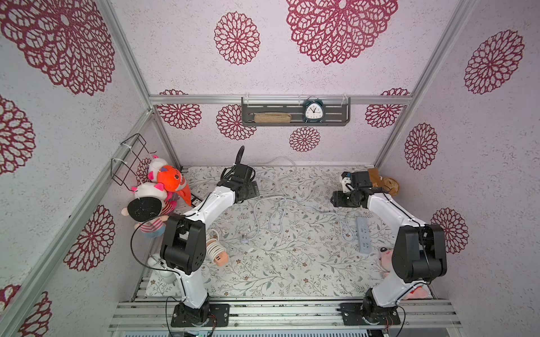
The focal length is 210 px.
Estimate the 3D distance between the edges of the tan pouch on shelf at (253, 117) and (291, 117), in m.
0.164
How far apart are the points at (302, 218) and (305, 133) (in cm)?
45.4
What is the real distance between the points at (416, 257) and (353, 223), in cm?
53.0
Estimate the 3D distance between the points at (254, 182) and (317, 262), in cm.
43.0
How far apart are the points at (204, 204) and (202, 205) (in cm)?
1.0
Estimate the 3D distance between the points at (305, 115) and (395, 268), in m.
0.665
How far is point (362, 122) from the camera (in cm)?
107.1
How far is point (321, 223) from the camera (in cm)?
100.8
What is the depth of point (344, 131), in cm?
111.2
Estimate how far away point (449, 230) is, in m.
0.793
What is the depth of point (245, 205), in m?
1.065
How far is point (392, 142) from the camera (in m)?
1.117
